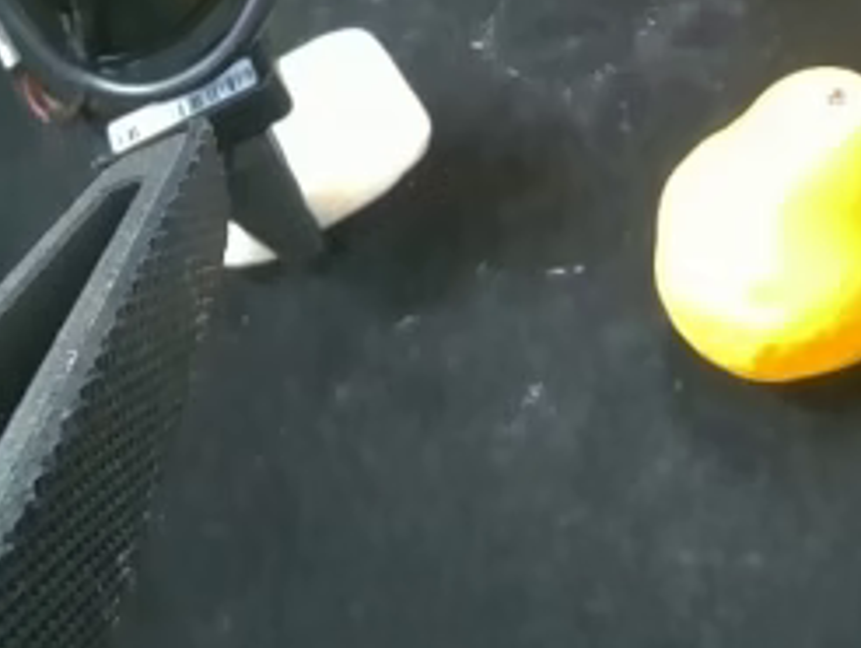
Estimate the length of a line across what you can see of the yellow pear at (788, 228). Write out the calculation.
Physical size ≈ 6.7 cm
Edge pixels: (736, 123), (855, 361)
Size in the image = √((855 - 736)² + (361 - 123)²) = 266 px
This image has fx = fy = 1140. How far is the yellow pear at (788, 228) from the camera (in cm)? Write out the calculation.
Distance = focal length · physical size / size in the image = 1140 · 6.7 / 266 = 28.7 cm
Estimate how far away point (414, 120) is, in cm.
38.5
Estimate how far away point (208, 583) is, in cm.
31.7
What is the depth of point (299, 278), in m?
0.367
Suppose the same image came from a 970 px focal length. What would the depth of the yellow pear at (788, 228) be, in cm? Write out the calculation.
Distance = focal length · physical size / size in the image = 970 · 6.7 / 266 = 24.4 cm
